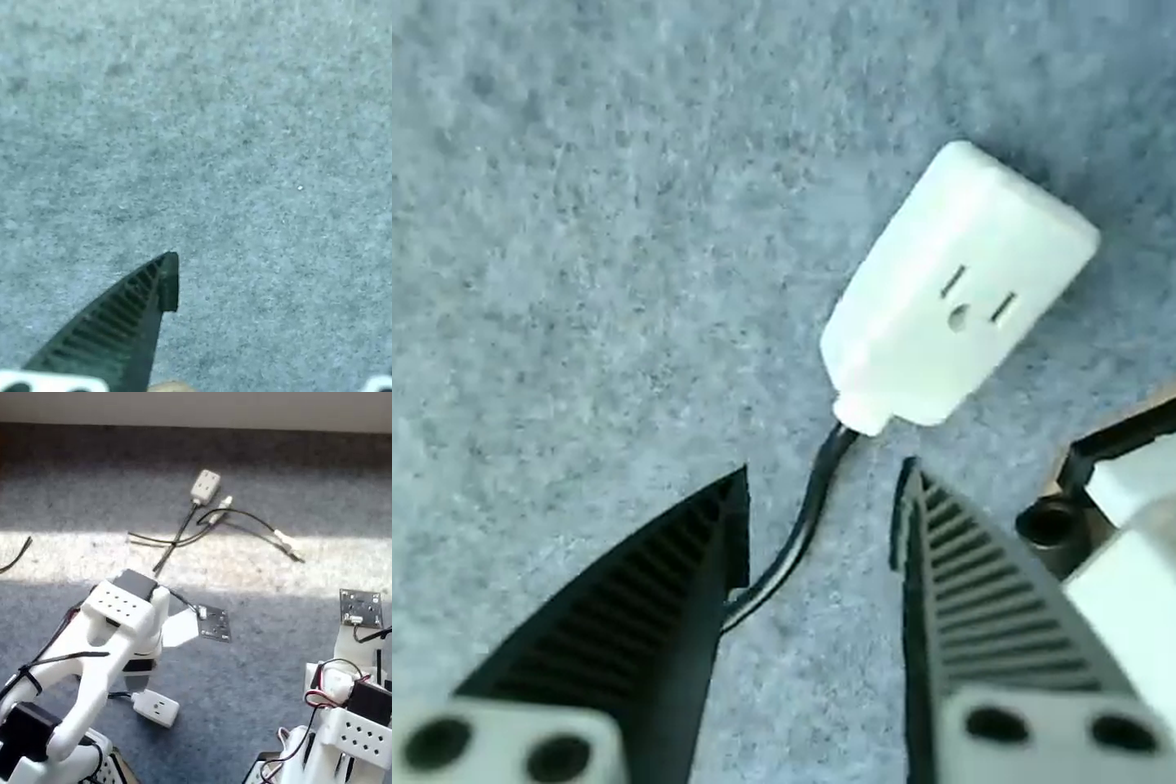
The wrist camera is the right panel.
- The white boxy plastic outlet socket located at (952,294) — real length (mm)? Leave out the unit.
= 57
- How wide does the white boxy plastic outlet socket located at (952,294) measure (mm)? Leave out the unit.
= 32
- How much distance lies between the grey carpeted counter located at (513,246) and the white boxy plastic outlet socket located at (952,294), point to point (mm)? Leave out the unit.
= 79
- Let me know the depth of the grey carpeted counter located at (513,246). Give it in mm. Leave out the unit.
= 133
